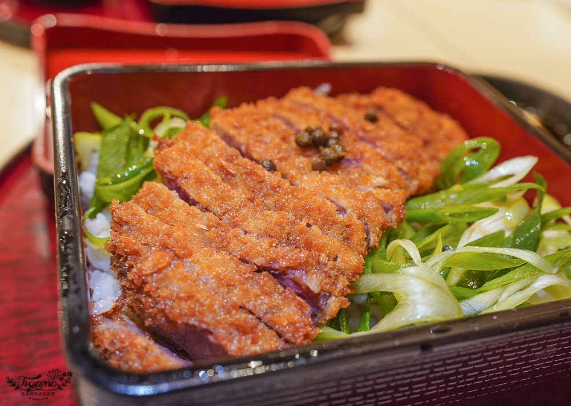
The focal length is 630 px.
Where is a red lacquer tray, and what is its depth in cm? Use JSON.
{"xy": [160, 48], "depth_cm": 34.7}
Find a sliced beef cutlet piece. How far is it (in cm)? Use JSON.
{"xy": [266, 185], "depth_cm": 19.4}
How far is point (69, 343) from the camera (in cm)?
14.3
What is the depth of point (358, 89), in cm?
27.0
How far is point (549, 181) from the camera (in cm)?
23.1
